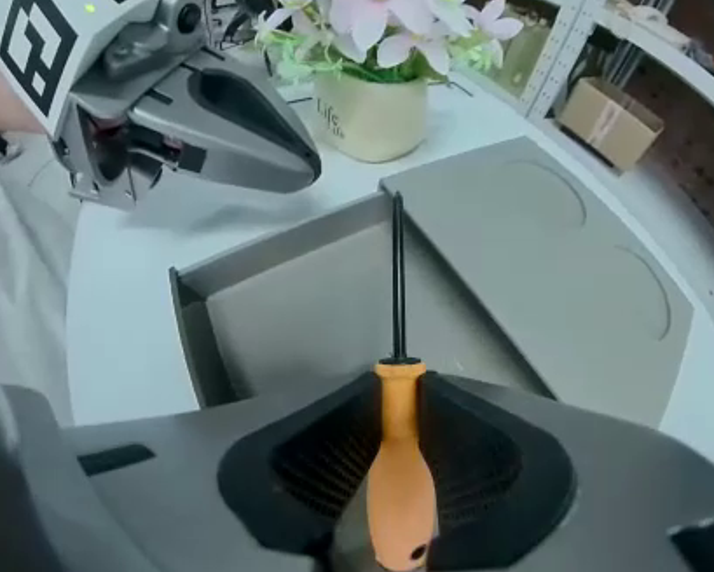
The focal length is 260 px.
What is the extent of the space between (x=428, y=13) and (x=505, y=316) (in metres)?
0.187

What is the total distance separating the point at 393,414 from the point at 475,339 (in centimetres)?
8.4

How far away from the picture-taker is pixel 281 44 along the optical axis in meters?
0.138

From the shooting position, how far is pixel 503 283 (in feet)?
0.437

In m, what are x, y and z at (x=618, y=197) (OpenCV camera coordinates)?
(0.774, -0.240, 0.529)

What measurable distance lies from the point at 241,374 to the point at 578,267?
224mm

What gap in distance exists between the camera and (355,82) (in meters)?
0.178

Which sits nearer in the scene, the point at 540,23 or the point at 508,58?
the point at 540,23

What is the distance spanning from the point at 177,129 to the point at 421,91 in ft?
0.647

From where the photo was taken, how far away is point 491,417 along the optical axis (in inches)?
2.70

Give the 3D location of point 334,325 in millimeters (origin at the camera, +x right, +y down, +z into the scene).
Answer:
(-14, 25, 169)

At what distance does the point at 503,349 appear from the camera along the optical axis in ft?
0.523

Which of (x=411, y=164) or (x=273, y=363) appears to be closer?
(x=273, y=363)

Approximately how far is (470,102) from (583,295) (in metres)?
0.348

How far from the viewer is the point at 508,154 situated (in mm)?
187

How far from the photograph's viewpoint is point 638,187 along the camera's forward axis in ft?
1.722

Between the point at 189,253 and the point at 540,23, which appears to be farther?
the point at 540,23

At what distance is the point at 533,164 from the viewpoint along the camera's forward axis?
0.604 ft

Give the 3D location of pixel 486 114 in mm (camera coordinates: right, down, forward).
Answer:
(183, -248, 304)

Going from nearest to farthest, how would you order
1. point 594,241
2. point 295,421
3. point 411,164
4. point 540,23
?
point 295,421, point 594,241, point 411,164, point 540,23

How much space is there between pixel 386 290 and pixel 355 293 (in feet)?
0.070

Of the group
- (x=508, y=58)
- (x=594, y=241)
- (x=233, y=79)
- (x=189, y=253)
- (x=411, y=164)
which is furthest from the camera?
(x=508, y=58)

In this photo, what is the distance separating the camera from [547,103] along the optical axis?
0.611 meters
